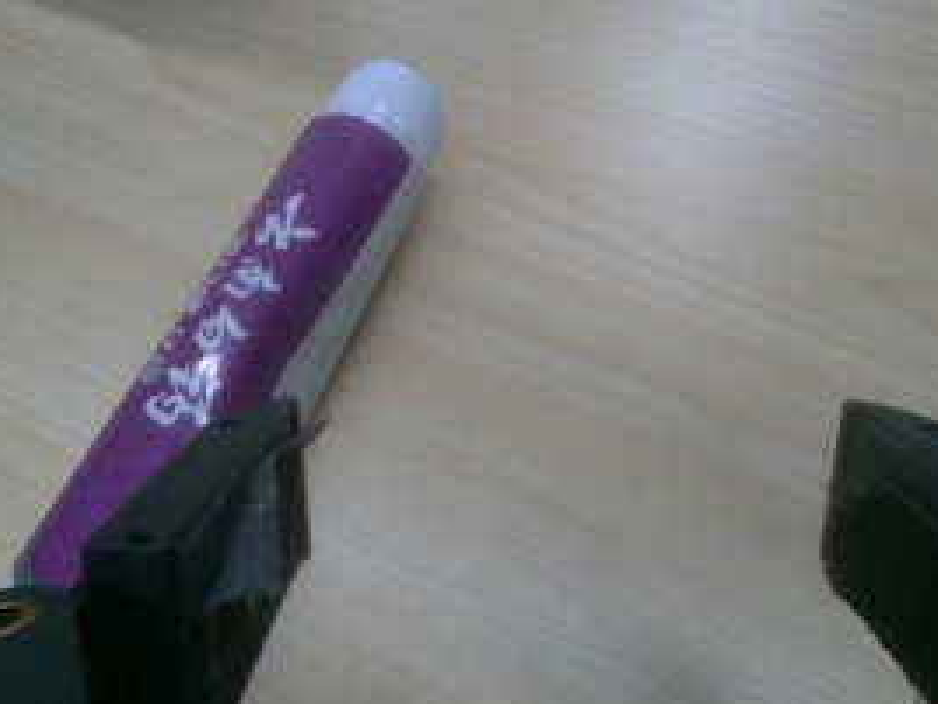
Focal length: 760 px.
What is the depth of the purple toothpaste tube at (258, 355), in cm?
14.1
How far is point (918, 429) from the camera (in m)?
0.08
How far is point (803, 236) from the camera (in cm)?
19.2
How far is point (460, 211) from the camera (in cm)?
19.4
